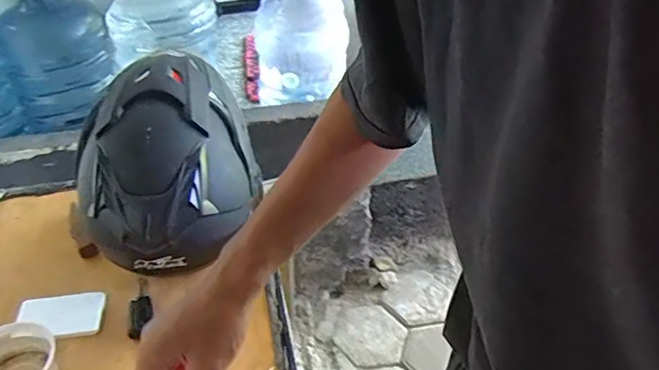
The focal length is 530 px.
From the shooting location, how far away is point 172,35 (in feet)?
4.04

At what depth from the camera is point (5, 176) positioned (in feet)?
3.84

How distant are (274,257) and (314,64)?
40.60 inches

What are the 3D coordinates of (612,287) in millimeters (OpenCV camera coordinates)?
(126, 46, 252)

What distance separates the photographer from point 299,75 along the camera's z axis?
139.0 centimetres

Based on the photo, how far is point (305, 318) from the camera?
5.149ft

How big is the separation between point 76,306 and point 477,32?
0.69 meters

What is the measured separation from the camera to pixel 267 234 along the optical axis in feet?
1.43

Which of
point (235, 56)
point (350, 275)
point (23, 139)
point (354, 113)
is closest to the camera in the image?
point (354, 113)

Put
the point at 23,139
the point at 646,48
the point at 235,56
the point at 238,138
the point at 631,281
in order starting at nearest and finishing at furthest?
1. the point at 646,48
2. the point at 631,281
3. the point at 238,138
4. the point at 23,139
5. the point at 235,56

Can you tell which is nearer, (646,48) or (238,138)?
(646,48)

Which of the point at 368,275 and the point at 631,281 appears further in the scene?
the point at 368,275

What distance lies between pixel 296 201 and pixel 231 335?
122 millimetres

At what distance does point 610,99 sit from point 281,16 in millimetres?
1215

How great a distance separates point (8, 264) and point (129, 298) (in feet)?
0.76

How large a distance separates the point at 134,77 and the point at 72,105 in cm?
74.9

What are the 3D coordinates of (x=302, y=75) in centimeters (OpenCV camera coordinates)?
(-7.4, -29.3, 140.5)

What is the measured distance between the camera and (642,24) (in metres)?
0.19

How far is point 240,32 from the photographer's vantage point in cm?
205.4

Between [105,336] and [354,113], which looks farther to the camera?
[105,336]

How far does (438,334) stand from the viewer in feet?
5.01

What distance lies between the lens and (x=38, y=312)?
719 millimetres

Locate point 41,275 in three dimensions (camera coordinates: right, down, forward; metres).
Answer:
(-0.461, 0.145, 0.801)
